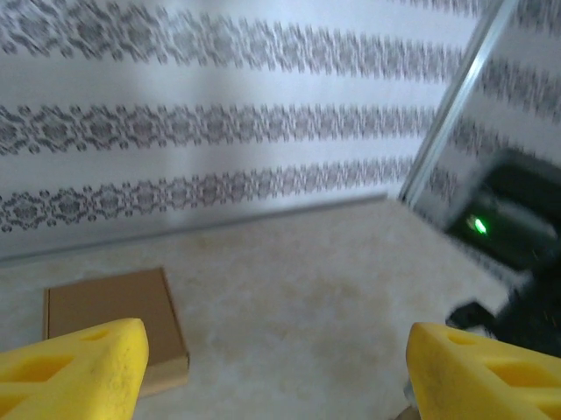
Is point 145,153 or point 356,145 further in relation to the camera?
point 356,145

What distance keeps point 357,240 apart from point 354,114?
26.8 cm

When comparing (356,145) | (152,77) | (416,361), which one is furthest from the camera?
(356,145)

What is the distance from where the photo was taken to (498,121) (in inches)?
29.40

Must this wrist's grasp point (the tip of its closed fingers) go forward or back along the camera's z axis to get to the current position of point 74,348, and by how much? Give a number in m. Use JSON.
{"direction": "back", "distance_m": 0.021}

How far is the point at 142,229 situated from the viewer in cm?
64.6

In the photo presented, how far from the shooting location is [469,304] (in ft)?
0.971

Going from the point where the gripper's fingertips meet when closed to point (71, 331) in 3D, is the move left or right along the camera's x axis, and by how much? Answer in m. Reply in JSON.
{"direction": "left", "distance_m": 0.243}

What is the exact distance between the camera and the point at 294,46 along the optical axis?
573mm

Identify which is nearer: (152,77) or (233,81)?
(152,77)

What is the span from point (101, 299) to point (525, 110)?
0.845m

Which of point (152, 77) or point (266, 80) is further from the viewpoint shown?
point (266, 80)

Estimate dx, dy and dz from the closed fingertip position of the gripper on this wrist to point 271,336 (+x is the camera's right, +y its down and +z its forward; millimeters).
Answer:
(-6, 151, 421)

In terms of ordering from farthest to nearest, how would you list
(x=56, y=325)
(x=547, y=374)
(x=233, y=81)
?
(x=233, y=81)
(x=56, y=325)
(x=547, y=374)

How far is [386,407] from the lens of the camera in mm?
458

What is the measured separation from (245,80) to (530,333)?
0.504 m

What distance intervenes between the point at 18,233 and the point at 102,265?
13.8 centimetres

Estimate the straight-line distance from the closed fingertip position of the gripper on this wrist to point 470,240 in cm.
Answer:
18.8

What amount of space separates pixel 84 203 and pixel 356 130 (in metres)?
0.552

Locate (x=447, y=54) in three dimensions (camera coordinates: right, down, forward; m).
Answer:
(0.373, -0.342, 0.737)

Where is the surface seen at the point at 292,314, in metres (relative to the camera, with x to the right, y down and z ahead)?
(0.028, 0.164, 0.554)

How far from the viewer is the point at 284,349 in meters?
0.501

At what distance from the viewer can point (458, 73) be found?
2.562ft

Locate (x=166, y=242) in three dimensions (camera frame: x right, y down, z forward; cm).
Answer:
(-19.9, 5.5, 63.2)

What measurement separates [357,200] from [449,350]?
0.841 meters

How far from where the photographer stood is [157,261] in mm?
592

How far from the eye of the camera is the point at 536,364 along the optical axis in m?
0.069
